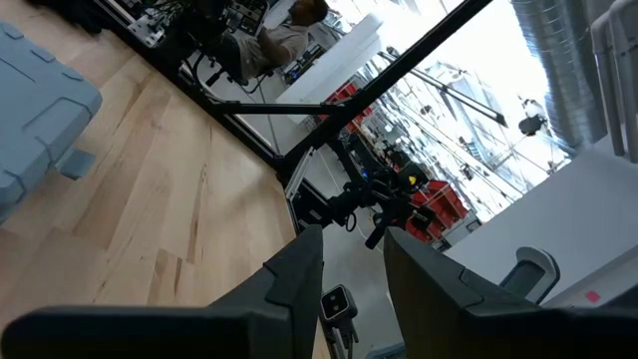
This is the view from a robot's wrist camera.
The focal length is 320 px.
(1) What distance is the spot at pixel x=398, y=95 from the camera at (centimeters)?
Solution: 463.6 centimeters
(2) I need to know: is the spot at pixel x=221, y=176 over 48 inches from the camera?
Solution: No
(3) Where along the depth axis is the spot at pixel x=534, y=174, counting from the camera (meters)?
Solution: 3.800 meters
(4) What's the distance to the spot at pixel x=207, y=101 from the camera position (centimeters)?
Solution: 69.1 centimeters
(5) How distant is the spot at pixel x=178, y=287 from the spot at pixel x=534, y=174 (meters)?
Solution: 4.400 meters
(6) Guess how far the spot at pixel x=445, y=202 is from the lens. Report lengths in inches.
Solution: 160.2 inches
